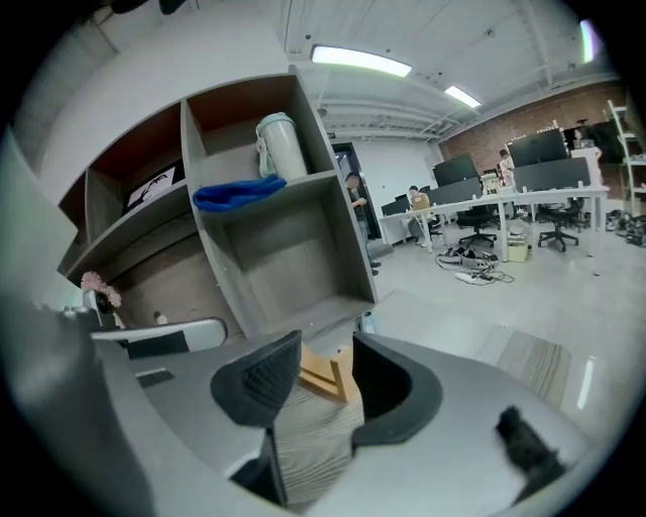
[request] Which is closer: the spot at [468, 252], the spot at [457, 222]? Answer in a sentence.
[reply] That's the spot at [468, 252].
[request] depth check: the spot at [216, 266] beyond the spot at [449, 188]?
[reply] no
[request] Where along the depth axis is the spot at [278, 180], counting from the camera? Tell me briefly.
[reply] Maybe 214 mm.
